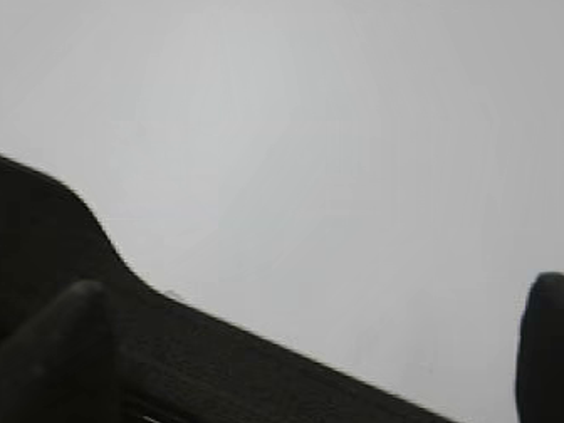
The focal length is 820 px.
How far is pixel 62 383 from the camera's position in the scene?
0.330ft

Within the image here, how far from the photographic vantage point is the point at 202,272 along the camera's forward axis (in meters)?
0.302

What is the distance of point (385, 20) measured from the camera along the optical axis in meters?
0.320

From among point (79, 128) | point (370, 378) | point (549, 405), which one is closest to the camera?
point (549, 405)

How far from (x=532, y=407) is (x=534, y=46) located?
228 millimetres

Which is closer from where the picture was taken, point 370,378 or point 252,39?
point 370,378

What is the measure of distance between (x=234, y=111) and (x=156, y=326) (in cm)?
69.5

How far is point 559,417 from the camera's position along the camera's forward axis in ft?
0.344

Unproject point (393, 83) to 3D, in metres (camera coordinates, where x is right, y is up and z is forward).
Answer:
(0.043, 0.050, 0.314)

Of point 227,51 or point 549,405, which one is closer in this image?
point 549,405

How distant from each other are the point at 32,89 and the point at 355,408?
70.5 centimetres

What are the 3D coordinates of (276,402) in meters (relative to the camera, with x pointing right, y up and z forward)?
(-0.006, -0.217, 0.954)

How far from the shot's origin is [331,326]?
0.295m

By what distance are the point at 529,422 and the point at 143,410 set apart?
852mm

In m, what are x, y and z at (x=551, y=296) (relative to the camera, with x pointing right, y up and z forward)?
(0.036, -0.011, 0.109)

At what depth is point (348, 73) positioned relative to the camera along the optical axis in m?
0.316

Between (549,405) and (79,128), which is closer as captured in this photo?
(549,405)

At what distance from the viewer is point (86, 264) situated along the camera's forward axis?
99.1cm

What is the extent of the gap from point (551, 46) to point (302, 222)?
0.120m

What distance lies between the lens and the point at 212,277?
30.2 centimetres

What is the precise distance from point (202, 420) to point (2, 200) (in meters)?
0.353

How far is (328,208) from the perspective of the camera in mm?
305

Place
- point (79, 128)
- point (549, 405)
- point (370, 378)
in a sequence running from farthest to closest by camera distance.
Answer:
point (79, 128) > point (370, 378) > point (549, 405)
